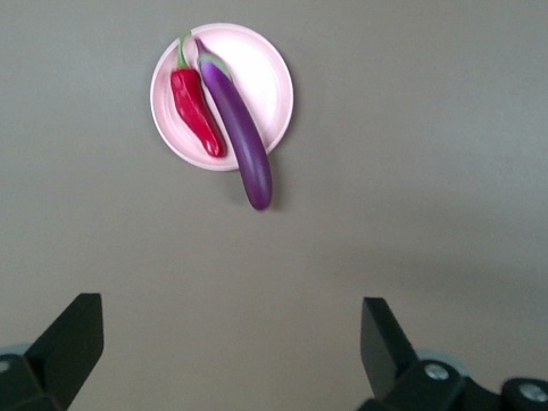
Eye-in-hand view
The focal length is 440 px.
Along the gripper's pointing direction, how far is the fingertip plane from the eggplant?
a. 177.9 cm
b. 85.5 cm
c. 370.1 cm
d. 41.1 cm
d.
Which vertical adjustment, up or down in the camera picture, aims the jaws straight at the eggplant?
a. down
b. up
b.
